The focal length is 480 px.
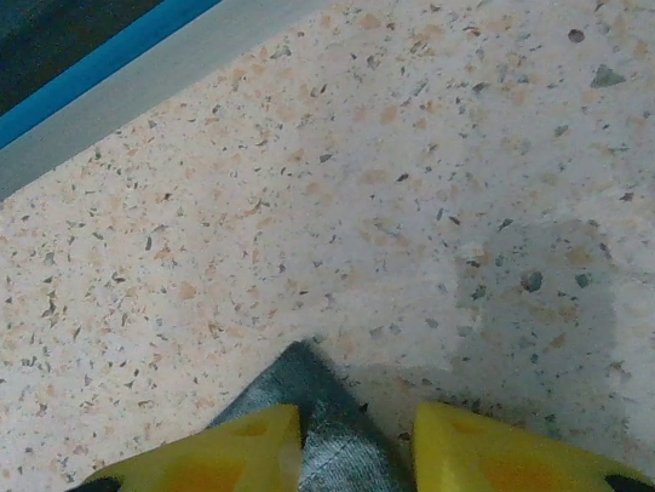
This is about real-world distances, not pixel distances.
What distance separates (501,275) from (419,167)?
0.088 feet

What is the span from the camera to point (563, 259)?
0.084m

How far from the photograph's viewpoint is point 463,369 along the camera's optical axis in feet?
0.294

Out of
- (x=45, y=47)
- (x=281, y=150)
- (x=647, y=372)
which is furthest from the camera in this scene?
(x=45, y=47)

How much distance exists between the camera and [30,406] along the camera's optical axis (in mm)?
131

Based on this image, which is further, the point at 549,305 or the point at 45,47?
the point at 45,47

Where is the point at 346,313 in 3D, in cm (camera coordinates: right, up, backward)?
(0.4, -1.4, -9.9)

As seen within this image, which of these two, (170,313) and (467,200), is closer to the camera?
(467,200)

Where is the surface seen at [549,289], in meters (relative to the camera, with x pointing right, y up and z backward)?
(0.041, -0.008, -0.085)

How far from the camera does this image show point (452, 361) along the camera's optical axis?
0.296ft

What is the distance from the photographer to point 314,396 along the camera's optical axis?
9.8 centimetres

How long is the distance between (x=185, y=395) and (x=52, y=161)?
0.076 meters

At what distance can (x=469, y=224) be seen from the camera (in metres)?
0.091

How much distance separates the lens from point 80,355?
0.126 meters

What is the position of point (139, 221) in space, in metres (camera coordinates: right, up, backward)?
(-0.047, 0.006, -0.121)

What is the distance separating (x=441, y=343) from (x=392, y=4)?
0.235ft

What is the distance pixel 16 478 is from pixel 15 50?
117mm

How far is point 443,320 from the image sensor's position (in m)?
0.092

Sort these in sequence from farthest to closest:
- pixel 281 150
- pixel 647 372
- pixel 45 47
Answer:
pixel 45 47, pixel 281 150, pixel 647 372

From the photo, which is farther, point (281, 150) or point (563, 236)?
point (281, 150)

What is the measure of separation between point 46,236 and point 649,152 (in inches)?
5.69

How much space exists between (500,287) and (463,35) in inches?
2.01

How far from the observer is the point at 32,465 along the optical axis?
0.129 metres
